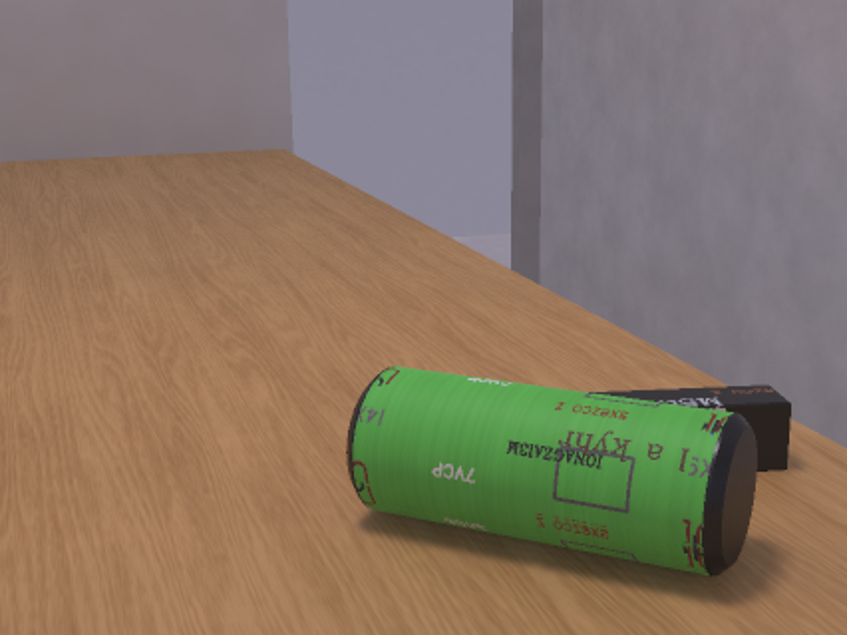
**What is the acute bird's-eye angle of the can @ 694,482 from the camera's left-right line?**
about 28°

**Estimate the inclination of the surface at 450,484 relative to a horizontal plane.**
about 85°

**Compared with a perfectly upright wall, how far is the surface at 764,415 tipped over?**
about 2°

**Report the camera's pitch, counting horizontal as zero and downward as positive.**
about 14°

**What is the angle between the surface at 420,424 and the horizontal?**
about 54°

